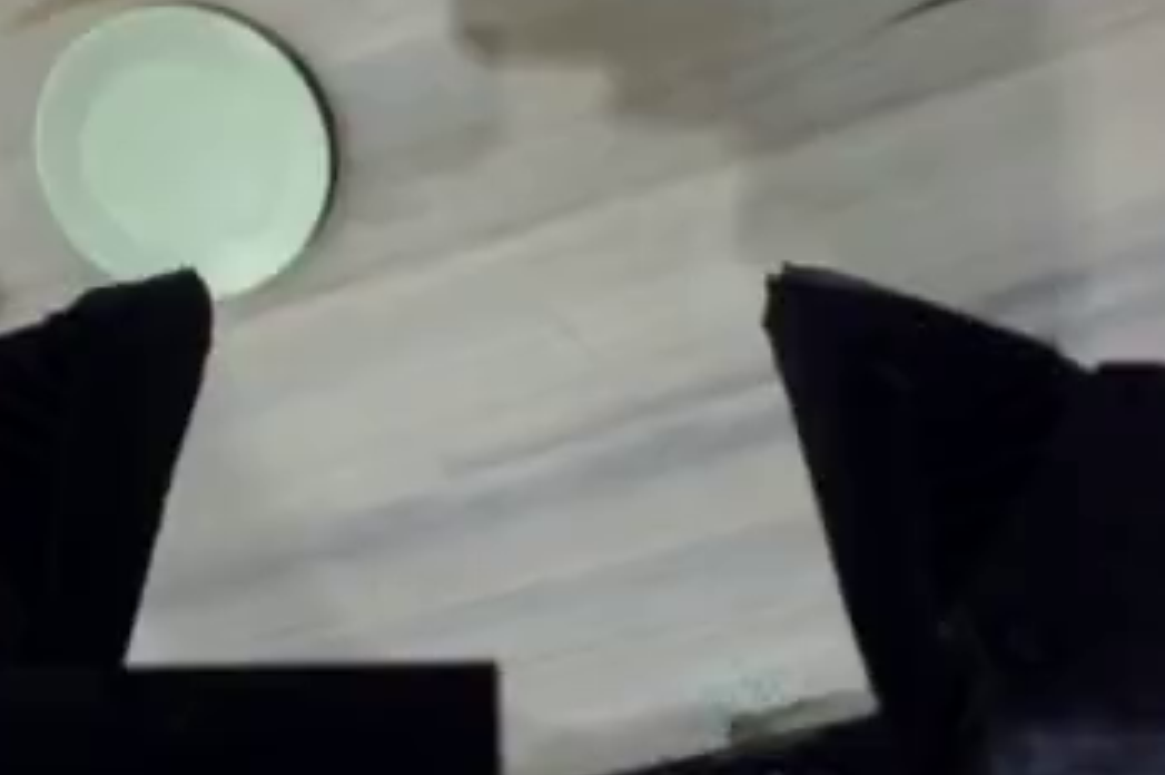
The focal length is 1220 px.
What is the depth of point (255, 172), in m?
0.463
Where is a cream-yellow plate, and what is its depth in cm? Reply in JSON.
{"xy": [185, 162], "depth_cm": 46.6}
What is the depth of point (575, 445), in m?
0.486
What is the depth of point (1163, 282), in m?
0.444
